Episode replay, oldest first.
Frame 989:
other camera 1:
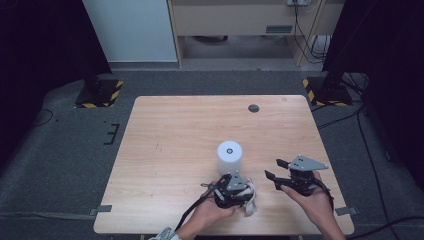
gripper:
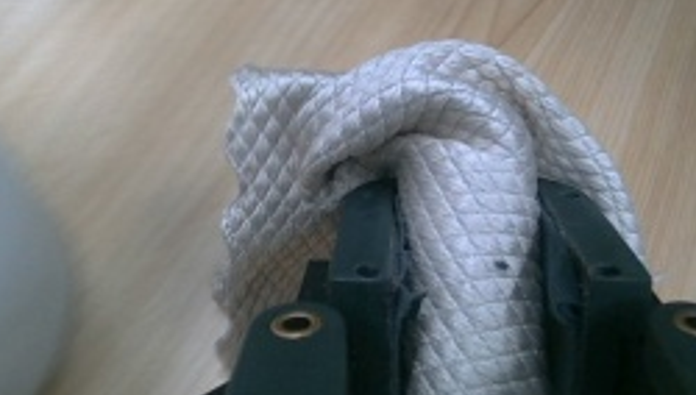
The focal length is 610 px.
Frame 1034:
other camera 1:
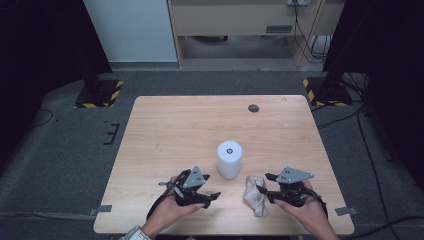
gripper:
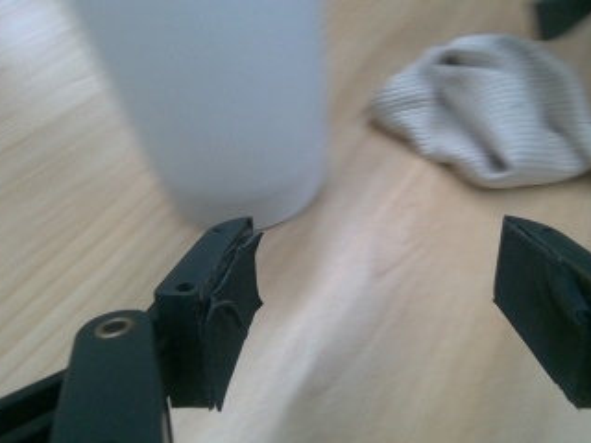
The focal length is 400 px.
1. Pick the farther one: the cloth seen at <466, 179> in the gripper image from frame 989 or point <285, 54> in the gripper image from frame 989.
Point <285, 54> in the gripper image from frame 989.
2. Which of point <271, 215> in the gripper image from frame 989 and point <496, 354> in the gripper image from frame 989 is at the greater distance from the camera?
Point <271, 215> in the gripper image from frame 989.
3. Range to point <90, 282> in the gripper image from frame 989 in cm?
14.2 cm.
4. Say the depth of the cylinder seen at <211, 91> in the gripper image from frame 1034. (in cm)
13.0 cm.
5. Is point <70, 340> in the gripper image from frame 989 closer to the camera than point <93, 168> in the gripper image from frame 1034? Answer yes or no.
Yes.
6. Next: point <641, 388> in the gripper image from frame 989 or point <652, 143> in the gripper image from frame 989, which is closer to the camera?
Point <641, 388> in the gripper image from frame 989.
